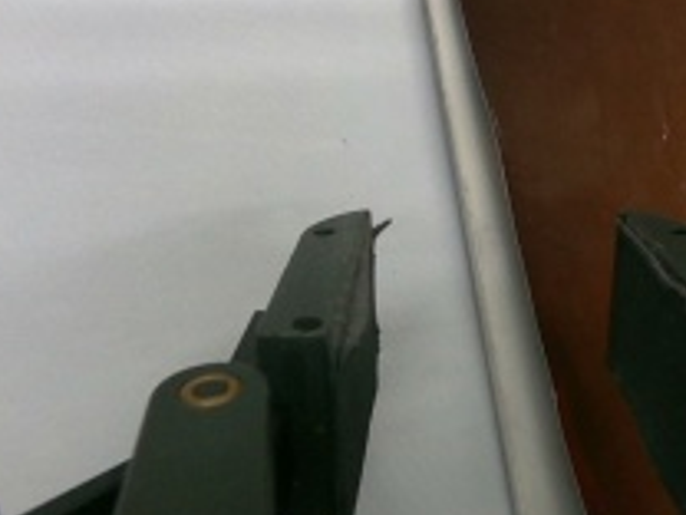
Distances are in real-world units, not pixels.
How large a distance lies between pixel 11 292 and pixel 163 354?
25mm

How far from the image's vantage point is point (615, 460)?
0.369 ft

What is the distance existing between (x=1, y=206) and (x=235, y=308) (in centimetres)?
4.1

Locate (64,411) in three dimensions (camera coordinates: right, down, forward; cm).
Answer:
(-4.0, 2.2, 11.1)

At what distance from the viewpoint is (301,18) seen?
0.145m

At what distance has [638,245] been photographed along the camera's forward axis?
0.087m

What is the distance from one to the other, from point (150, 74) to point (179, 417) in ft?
0.281

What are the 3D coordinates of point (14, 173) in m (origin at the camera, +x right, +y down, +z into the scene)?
(-0.053, -0.014, 0.125)

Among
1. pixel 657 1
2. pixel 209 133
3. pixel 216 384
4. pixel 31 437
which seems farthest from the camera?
pixel 657 1

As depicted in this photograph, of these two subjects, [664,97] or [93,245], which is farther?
[664,97]

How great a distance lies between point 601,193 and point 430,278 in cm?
4.0

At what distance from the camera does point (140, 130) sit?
13.1 cm

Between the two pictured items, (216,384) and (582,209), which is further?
(582,209)

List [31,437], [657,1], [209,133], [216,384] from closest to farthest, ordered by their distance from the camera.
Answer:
1. [216,384]
2. [31,437]
3. [209,133]
4. [657,1]

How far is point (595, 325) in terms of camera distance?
125 mm

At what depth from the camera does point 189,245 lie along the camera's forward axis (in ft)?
0.404

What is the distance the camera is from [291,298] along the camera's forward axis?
8.0 centimetres

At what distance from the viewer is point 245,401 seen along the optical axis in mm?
68

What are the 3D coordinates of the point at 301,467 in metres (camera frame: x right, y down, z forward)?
(-0.004, 0.021, 0.074)

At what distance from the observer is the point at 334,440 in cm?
7.3

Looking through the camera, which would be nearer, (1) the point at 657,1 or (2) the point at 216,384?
(2) the point at 216,384

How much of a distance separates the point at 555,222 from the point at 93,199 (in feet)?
0.267

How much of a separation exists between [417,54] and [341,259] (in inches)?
2.89
